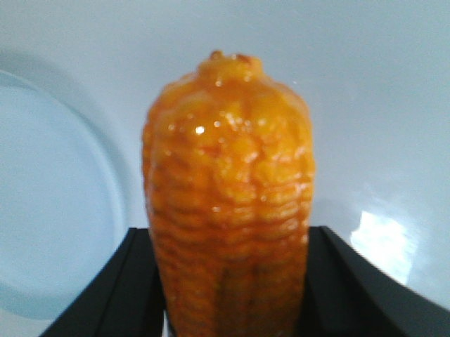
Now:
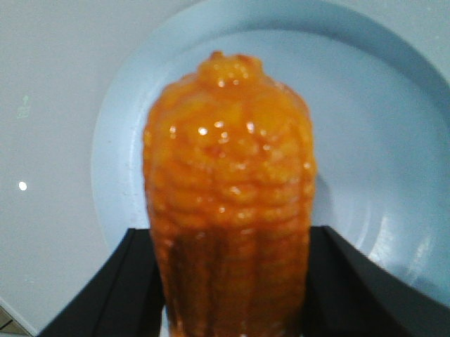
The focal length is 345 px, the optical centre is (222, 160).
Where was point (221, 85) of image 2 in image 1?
moved
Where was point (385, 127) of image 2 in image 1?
[79, 132]
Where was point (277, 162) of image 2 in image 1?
moved
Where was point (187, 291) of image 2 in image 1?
moved
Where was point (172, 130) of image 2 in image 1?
moved
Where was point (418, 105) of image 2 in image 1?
[87, 115]
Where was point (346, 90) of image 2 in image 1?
[54, 118]
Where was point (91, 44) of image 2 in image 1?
out of view
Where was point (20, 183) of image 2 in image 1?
out of view
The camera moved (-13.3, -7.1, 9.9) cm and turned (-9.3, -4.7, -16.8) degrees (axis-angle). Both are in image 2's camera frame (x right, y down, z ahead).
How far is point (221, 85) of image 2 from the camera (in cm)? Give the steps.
Same point in image 1: it moved, so can't triangulate
Depth ≈ 8.7 cm
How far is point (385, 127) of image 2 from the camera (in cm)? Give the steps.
Same point in image 1: (79, 132)
Lens distortion: small
Corrected for the turn = (79, 132) rotated by (9.3, 4.7, 16.8) degrees = (129, 40)
Shift in x = 129 - 385 = -256 px
Pixels from centre = 129 - 222 = -93 px
Depth = (focal length · move right - pixels from centre · move ahead) / shift = (345 · (-13.3) - (-93) · 9.9) / (-256) = (-4588.5 - (-920.7)) / (-256) = -3667.8 / (-256) = 14.3 cm
